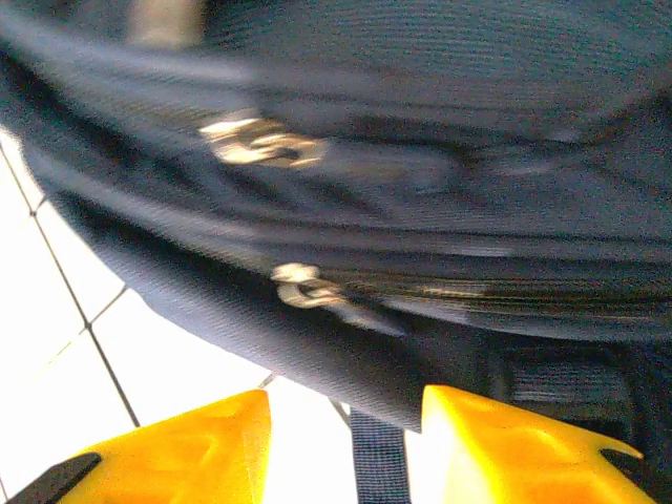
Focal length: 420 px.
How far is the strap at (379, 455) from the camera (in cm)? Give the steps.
Real span ≈ 2.4 cm
Opposite edges: (353, 459), (405, 453)
Span in pixels = √((405 − 353)² + (459 − 453)²) = 52 px
Depth = focal length × real span / span in pixels = 420 × 2.4 / 52 = 19.4 cm
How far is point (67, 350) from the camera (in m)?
0.254
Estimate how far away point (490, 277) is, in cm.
9.2
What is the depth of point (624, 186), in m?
0.090
